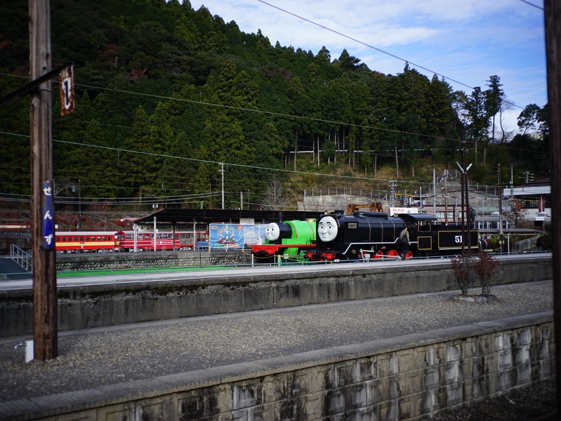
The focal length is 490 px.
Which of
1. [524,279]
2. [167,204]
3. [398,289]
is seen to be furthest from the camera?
[167,204]

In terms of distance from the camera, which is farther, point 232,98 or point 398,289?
point 232,98

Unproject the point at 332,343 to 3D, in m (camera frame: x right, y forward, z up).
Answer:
(0.97, 9.14, -2.45)

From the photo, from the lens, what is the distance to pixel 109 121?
171 feet

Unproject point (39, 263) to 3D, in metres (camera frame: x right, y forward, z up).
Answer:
(-3.64, 7.43, -0.80)

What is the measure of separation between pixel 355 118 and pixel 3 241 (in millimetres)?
54852

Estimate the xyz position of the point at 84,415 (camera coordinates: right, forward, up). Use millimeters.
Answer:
(-2037, 5109, -2129)

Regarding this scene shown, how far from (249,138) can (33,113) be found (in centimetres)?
5116

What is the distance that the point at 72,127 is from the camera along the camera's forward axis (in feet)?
142

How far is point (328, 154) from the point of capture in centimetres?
7127

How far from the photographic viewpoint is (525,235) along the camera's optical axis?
4719 centimetres

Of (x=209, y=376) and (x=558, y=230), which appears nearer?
(x=558, y=230)

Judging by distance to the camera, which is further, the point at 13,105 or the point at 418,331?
the point at 13,105

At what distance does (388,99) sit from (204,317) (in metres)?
69.1

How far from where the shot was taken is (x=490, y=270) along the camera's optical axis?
1564 cm

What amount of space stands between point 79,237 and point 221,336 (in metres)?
27.7

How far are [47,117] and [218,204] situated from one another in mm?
42183

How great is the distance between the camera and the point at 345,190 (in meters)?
65.0

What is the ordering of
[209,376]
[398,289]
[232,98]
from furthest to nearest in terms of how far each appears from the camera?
[232,98] > [398,289] > [209,376]

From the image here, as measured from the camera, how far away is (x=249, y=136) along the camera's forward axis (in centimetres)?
5862

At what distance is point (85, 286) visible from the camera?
11276 millimetres

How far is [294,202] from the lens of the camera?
57.4 m

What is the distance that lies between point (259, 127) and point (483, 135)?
33199mm
